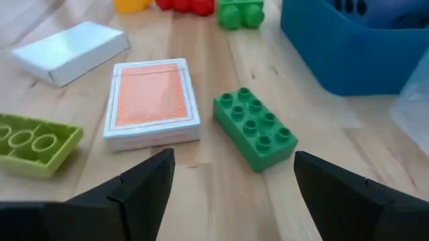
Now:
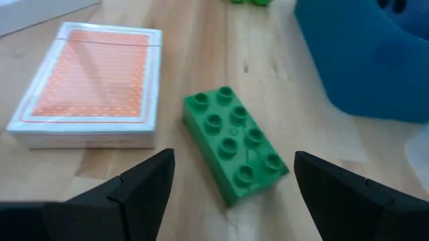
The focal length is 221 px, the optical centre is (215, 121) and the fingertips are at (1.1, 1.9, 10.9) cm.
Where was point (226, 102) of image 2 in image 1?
[245, 98]
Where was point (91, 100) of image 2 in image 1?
[151, 111]
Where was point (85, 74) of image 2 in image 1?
[141, 95]
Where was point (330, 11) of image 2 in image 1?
[309, 22]
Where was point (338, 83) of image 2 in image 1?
[326, 73]
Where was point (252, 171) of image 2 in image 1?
[269, 139]
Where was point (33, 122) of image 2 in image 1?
[118, 130]
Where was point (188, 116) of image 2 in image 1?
[218, 112]
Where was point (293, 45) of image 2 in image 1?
[286, 53]
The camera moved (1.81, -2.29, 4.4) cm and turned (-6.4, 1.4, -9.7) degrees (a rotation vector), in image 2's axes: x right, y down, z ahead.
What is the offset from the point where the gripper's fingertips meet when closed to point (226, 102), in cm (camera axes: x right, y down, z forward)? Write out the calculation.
Same point in image 1: (245, 98)
Lens distortion: small
Without the rotation = (245, 98) rotated by (6.4, -1.4, 9.7) degrees = (246, 78)
Parallax in y = 78 − 102 = -24 px
Pixels from centre = 78 − 121 = -43 px
Depth = (focal length × move down − pixels from centre × move ahead) ÷ parallax = (221 × (-2.29) − (-43) × 4.4) ÷ (-24) = (-506.09 − (-189.2)) ÷ (-24) = -316.89 ÷ (-24) = 13.2 cm
Right of the camera = (x − centre x) × depth ÷ focal length = (226 − 215) × 13.2 ÷ 221 = 0.7 cm
Down from the camera = (y − centre y) × depth ÷ focal length = (102 − 121) × 13.2 ÷ 221 = -1.1 cm
Offset = (right, down, depth) − fingertips = (0.7, -1.1, 13.2) − (1.1, 1.9, 10.9) = (-0.4, -3.0, 2.3) cm
Would the fingertips close on that exact spot? no
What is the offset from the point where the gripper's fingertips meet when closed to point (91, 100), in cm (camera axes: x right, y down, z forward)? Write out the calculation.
Same point in image 1: (151, 111)
Lens distortion: small
Without the rotation = (151, 111) rotated by (6.4, -1.4, 9.7) degrees = (149, 75)
Parallax in x = 149 − 91 = 58 px
Pixels from centre = 149 − 215 = -66 px
Depth = (focal length × move right − pixels from centre × move ahead) ÷ parallax = (221 × 1.81 − (-66) × 4.4) ÷ 58 = (400.01 − (-290.4)) ÷ 58 = 690.41 ÷ 58 = 11.9 cm
Right of the camera = (x − centre x) × depth ÷ focal length = (91 − 215) × 11.9 ÷ 221 = -6.7 cm
Down from the camera = (y − centre y) × depth ÷ focal length = (100 − 121) × 11.9 ÷ 221 = -1.1 cm
Offset = (right, down, depth) − fingertips = (-6.7, -1.1, 11.9) − (1.1, 1.9, 10.9) = (-7.8, -3.0, 1.0) cm
Would the fingertips close on that exact spot? no
